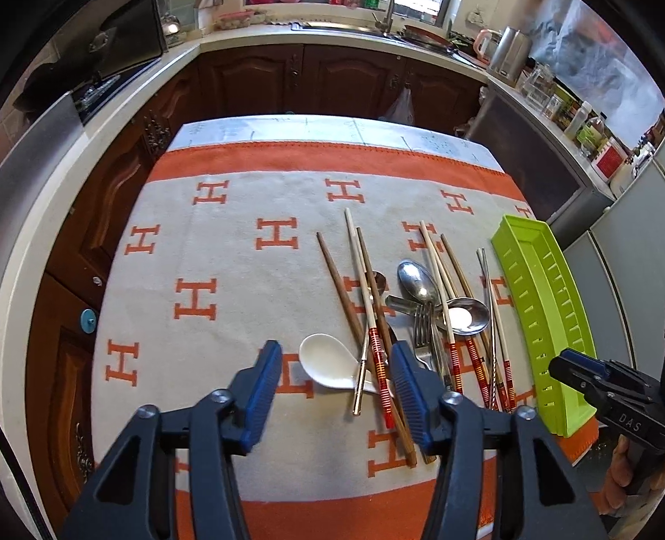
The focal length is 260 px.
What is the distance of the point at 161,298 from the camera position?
0.227m

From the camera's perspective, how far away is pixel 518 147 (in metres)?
0.675

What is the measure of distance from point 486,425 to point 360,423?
0.160 m

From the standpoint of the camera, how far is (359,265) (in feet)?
0.871

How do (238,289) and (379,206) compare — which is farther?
(379,206)

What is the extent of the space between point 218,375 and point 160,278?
12.6cm

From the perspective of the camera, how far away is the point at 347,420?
0.197 meters

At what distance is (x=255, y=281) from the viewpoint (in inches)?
9.89

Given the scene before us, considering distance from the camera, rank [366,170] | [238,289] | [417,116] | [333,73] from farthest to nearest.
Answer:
[417,116] > [333,73] > [366,170] > [238,289]

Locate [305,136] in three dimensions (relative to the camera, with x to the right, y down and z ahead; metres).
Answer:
(-0.045, -0.225, 0.395)

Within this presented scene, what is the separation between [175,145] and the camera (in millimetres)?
359

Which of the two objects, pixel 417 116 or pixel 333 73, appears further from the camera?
pixel 417 116

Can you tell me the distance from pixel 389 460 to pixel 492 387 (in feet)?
0.426

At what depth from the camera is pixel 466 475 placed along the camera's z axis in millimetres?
41

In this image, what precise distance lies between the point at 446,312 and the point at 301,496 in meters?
0.224

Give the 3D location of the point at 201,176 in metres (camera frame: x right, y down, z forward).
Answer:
(-0.184, -0.133, 0.318)

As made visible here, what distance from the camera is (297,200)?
311 mm
